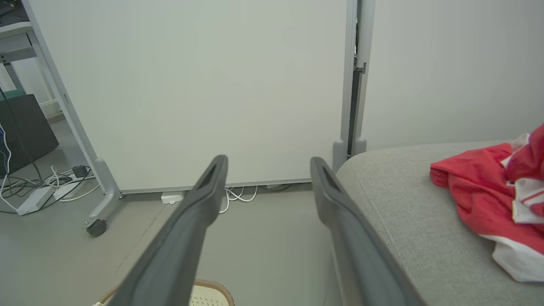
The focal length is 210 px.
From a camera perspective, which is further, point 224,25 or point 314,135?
point 314,135

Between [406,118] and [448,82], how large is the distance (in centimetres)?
16.3

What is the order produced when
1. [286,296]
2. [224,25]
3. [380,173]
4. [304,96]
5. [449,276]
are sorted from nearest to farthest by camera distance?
[449,276] → [380,173] → [286,296] → [224,25] → [304,96]

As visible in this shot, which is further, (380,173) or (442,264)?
(380,173)

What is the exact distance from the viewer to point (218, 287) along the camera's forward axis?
0.414 meters

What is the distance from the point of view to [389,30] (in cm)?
60.1

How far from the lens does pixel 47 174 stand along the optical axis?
126.7 cm

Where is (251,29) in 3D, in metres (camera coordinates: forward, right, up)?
(0.609, -0.063, 0.365)

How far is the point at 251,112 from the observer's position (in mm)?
729

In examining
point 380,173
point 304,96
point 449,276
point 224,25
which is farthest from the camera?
point 304,96

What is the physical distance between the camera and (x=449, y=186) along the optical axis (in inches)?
11.02

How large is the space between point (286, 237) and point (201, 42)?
26.68 inches

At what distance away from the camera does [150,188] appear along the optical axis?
89.2 centimetres

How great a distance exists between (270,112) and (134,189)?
69.0 cm

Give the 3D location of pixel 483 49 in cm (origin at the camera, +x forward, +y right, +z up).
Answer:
(60.8, 64.9, 31.9)

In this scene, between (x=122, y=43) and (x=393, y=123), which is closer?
(x=122, y=43)

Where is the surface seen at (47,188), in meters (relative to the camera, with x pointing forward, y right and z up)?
(1.061, -1.209, -0.194)

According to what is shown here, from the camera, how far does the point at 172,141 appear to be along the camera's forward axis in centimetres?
78.6

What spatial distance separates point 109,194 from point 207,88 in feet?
2.103

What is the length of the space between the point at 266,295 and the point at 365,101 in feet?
2.164

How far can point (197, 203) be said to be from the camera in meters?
0.077

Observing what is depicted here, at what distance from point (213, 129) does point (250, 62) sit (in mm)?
267

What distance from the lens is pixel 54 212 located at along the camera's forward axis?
3.026 ft
